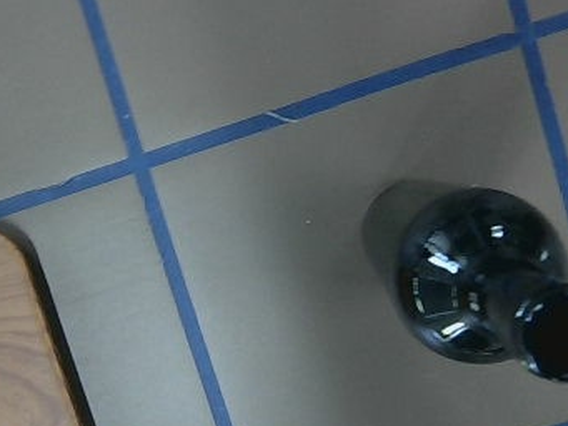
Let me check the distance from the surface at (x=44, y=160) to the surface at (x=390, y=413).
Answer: It comes to 26.5 cm.
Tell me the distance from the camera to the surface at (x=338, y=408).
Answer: 48.3 cm or so.
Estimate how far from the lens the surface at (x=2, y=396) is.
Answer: Around 48.0 cm.
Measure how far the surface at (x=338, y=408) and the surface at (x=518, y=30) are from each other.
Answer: Close to 25.4 cm.
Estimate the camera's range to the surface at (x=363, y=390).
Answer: Its depth is about 48.2 cm.
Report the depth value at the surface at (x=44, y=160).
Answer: Looks like 46.6 cm.
